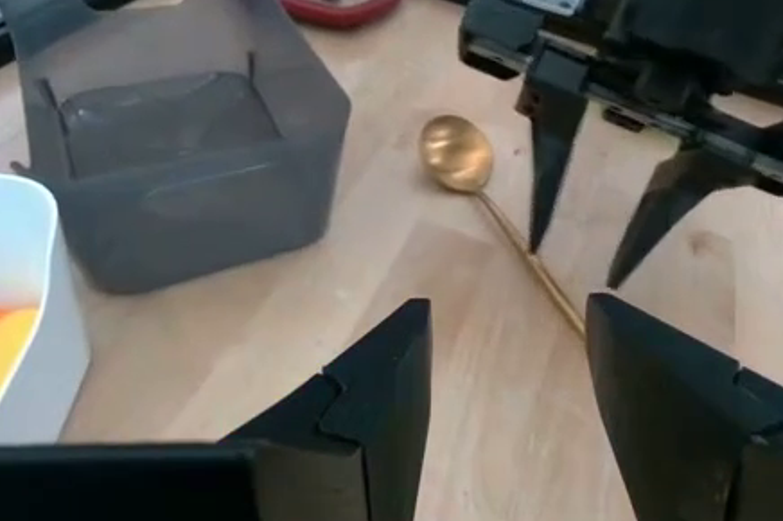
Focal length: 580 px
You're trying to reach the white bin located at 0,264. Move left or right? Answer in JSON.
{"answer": "left"}

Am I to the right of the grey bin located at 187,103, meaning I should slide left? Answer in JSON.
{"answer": true}

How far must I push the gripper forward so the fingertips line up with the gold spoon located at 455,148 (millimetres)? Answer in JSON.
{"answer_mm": 252}

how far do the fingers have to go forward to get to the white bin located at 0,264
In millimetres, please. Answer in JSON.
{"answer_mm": 114}

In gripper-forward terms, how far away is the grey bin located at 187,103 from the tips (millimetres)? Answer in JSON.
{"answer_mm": 283}

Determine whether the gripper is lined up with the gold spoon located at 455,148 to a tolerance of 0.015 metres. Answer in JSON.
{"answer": false}

